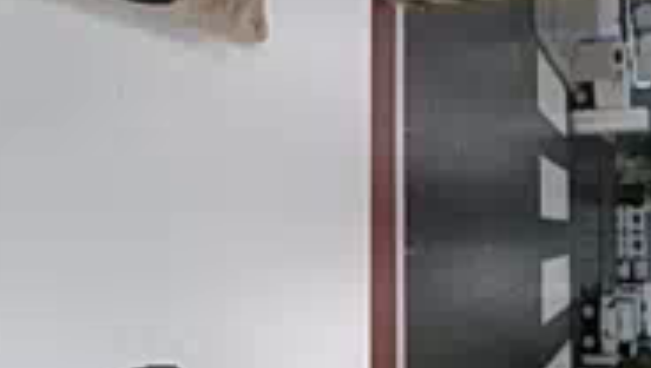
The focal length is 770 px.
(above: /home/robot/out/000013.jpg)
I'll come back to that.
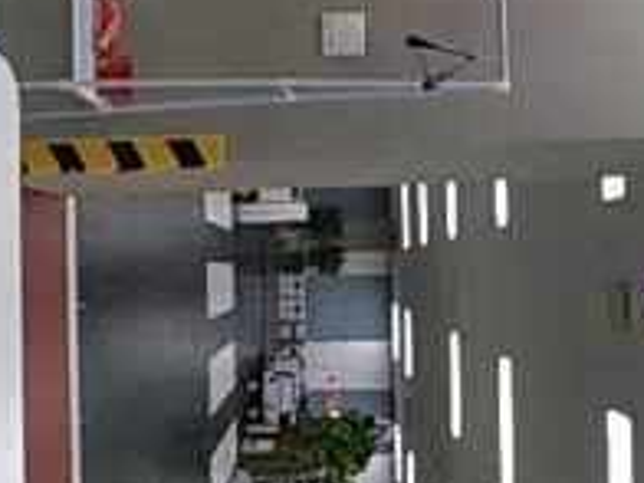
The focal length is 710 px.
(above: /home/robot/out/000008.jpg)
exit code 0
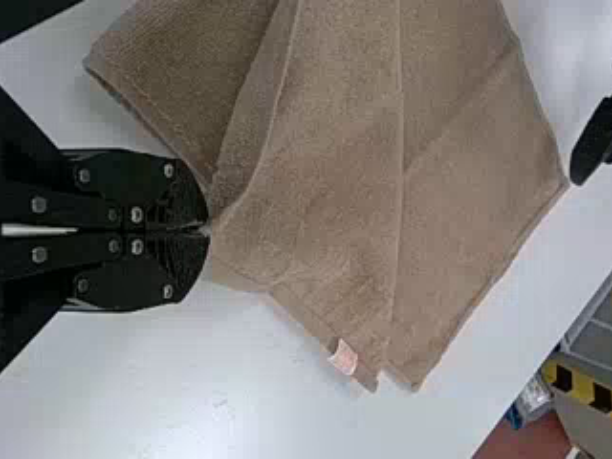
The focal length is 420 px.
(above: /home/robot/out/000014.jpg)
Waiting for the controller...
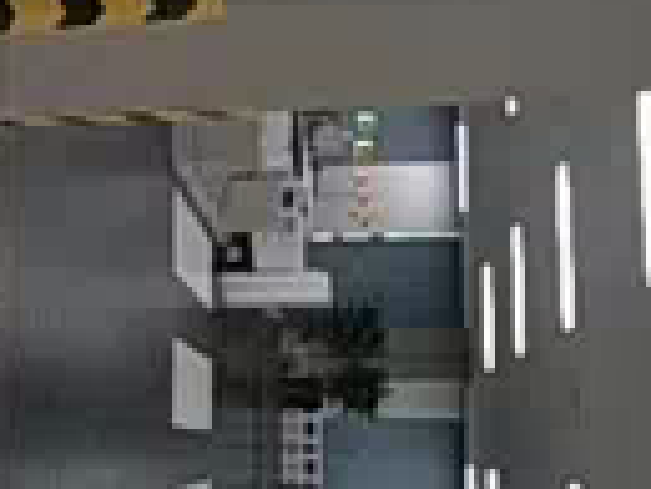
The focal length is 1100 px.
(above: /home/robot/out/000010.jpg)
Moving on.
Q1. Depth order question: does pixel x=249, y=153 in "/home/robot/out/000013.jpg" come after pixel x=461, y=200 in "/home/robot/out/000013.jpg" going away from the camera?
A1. nope

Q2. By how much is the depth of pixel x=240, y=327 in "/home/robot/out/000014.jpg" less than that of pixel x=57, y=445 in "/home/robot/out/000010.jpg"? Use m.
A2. 3.77 metres

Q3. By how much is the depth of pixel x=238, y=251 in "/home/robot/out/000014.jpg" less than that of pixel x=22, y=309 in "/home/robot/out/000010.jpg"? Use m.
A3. 3.32 metres

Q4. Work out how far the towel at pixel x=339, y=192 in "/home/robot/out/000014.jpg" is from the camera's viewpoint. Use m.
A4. 0.35 metres

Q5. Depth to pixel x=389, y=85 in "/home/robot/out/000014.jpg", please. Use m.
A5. 0.35 metres

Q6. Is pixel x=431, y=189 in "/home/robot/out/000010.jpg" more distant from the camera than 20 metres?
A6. nope

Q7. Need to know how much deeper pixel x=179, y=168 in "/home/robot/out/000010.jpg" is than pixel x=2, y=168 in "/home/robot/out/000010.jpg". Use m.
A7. 3.78 metres

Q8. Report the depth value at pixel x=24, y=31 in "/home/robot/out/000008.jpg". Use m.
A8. 2.14 metres

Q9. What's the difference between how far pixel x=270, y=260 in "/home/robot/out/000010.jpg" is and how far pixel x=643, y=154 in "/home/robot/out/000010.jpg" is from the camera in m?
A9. 2.78 metres

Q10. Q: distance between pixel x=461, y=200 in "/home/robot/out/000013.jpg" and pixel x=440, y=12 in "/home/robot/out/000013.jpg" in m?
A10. 1.02 metres

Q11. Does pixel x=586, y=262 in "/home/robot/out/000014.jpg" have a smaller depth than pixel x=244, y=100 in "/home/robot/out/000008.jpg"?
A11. yep

